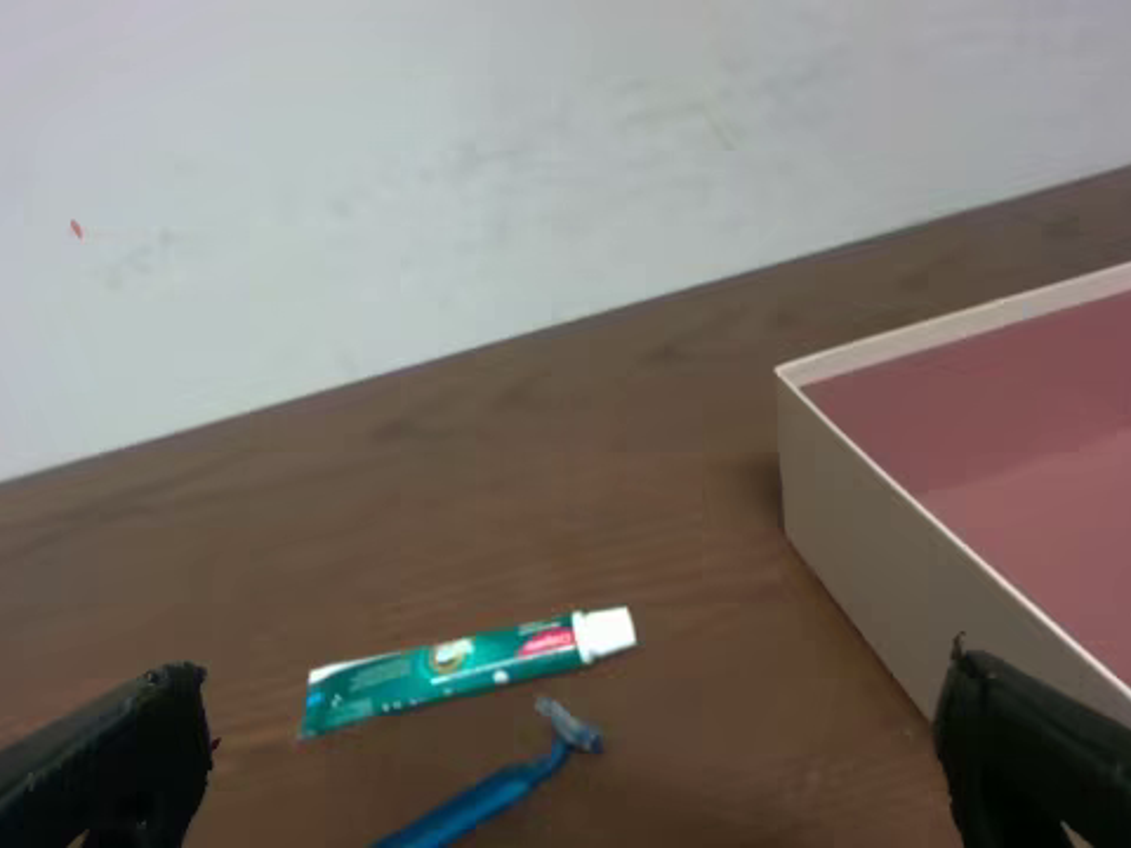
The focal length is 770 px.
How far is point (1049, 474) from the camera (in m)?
0.357
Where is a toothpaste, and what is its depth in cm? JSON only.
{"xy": [371, 686], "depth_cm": 32.2}
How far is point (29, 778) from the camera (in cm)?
6.7
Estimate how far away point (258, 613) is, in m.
0.392
